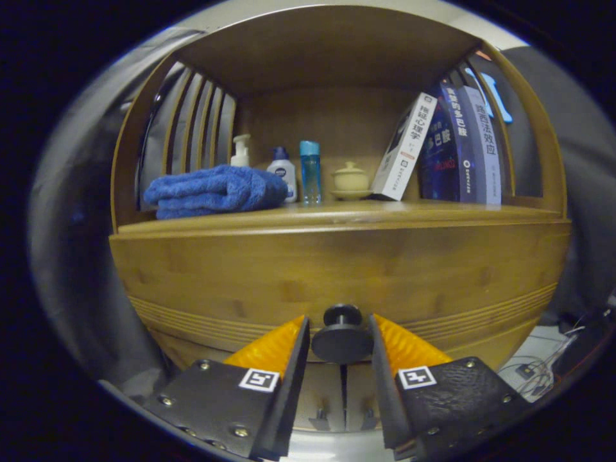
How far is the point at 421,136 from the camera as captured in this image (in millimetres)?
275

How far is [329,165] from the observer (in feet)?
1.56

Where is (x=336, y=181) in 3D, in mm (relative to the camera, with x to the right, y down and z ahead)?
(52, -108, 388)

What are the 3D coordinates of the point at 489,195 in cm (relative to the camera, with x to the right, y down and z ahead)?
(27.3, -6.8, 22.8)

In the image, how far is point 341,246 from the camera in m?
0.14

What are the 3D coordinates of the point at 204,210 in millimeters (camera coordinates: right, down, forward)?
(-121, -28, 223)

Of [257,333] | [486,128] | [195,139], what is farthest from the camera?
[195,139]

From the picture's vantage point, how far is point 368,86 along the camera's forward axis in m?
0.42

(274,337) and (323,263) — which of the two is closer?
(274,337)

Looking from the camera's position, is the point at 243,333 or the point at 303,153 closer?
the point at 243,333

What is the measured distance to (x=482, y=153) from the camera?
219 mm

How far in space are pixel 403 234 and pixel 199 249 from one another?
152 millimetres

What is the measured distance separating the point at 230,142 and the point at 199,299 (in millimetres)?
459

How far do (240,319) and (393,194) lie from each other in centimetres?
28.4

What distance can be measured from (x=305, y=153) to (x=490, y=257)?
1.223ft

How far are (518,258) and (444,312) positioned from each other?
0.09 meters

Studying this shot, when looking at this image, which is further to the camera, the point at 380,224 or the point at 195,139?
the point at 195,139

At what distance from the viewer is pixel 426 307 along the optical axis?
0.440 ft

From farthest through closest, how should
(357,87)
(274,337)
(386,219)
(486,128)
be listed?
(357,87)
(486,128)
(386,219)
(274,337)

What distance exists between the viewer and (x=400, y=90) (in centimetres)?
40.5

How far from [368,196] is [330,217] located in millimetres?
284

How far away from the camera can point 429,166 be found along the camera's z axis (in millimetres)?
358

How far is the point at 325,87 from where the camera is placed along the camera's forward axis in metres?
0.44
